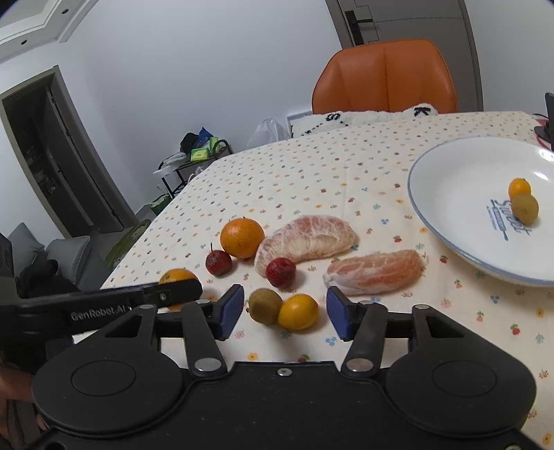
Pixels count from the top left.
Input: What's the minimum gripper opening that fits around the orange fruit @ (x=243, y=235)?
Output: 3.8 cm
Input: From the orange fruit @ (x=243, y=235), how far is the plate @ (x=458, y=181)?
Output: 21.7 cm
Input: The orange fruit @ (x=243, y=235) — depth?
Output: 23.1 cm
